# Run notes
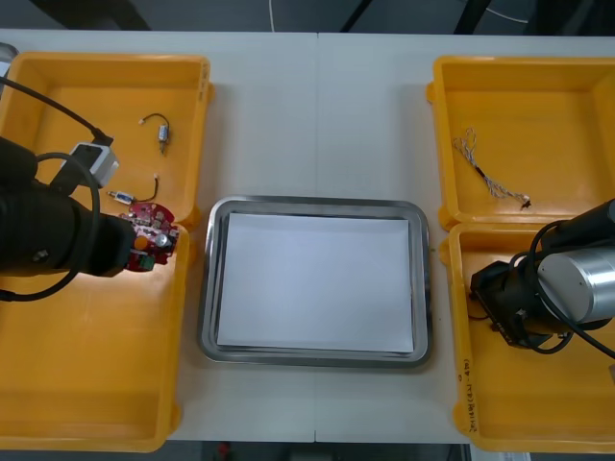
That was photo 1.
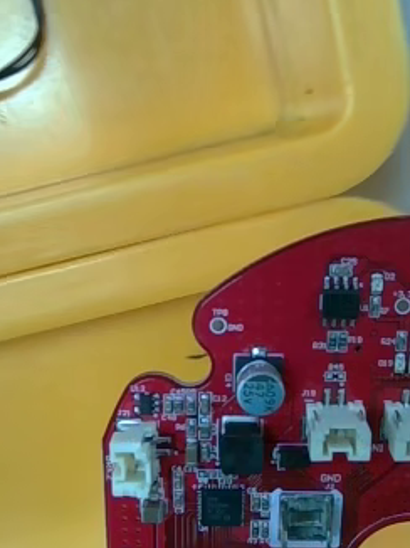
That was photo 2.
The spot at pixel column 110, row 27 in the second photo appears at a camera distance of 215 millimetres.
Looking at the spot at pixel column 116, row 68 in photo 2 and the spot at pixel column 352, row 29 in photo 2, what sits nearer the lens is the spot at pixel column 352, row 29 in photo 2.
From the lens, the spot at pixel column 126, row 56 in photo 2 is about 216 millimetres away.
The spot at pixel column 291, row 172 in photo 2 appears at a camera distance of 158 millimetres.
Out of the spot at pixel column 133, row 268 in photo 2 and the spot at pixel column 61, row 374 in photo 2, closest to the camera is the spot at pixel column 133, row 268 in photo 2.
